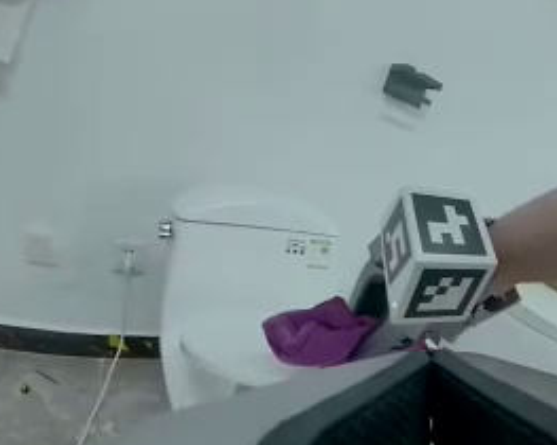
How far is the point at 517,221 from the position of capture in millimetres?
181

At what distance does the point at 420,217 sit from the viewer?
0.196 meters

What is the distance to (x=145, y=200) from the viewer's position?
0.936 meters

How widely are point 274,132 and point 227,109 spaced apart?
0.480ft

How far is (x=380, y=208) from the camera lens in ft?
3.729

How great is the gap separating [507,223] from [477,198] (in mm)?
1285

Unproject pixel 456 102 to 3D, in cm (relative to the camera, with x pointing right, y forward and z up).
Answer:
(65.2, 104.9, 47.4)

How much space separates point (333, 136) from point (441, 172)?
0.497 m

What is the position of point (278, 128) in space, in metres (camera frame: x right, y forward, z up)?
(-0.009, 0.951, 0.272)

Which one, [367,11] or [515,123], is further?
[515,123]

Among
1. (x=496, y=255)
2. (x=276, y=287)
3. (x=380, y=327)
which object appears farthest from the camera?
(x=276, y=287)

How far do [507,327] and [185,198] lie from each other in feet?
3.473

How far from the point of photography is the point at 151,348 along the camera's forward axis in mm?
1090

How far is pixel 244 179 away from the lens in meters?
0.980

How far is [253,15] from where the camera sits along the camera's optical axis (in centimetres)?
82.0

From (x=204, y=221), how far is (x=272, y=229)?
144 mm

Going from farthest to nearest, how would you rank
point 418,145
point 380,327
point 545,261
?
point 418,145 → point 380,327 → point 545,261

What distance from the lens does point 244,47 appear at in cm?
85.0

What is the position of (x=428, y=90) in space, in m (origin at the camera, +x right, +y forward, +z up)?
(0.508, 1.006, 0.487)

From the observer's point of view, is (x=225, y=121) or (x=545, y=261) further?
(x=225, y=121)

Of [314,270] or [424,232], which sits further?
[314,270]

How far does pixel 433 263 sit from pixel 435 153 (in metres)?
1.091

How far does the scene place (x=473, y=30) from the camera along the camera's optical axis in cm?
94.3
